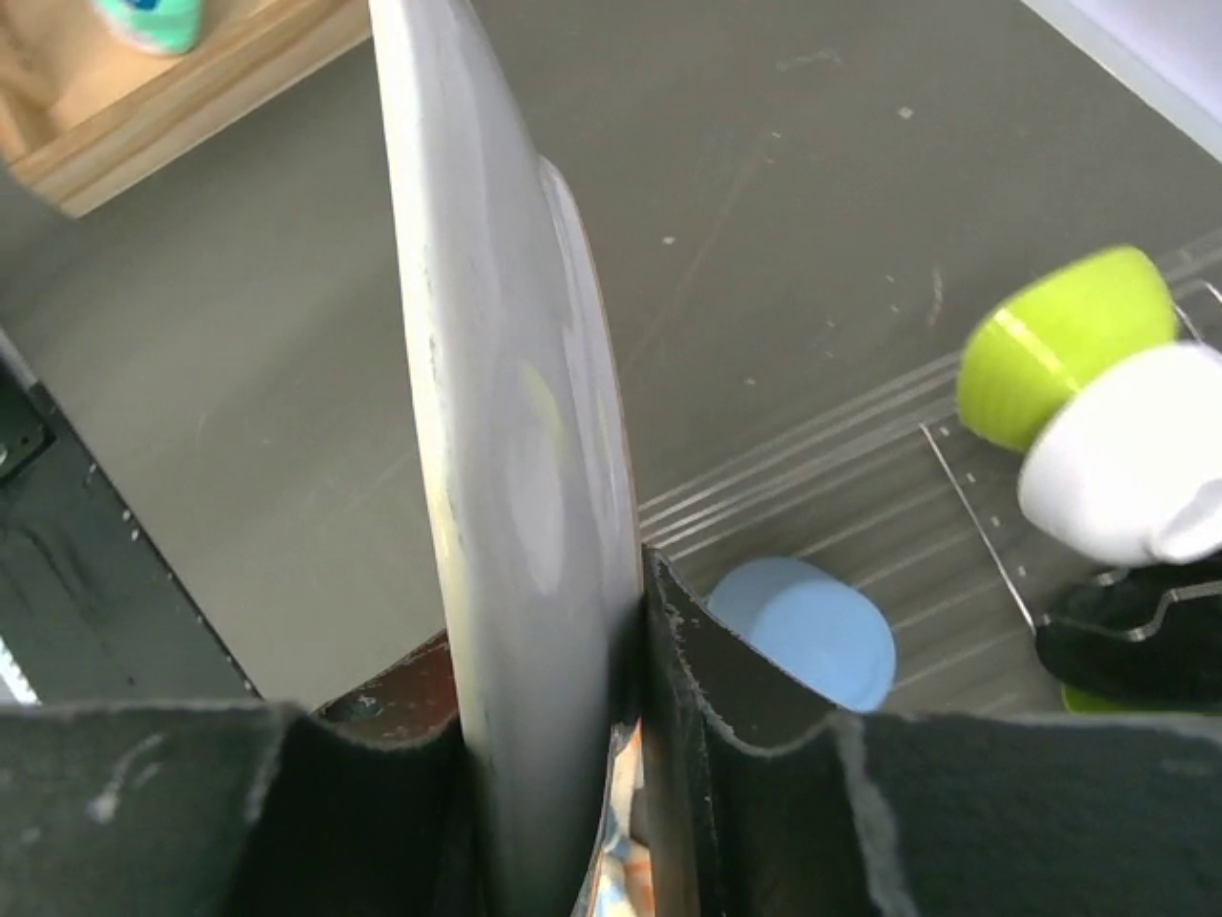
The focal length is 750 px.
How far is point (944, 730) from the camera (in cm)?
3.3
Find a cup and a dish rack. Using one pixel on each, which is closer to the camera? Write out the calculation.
Cup: at (1104, 306), depth ≈ 33.0 cm
Dish rack: at (875, 491), depth ≈ 46.7 cm
Comparison: 33.0 < 46.7
Closer to the camera: cup
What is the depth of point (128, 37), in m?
0.55
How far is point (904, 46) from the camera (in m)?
0.52
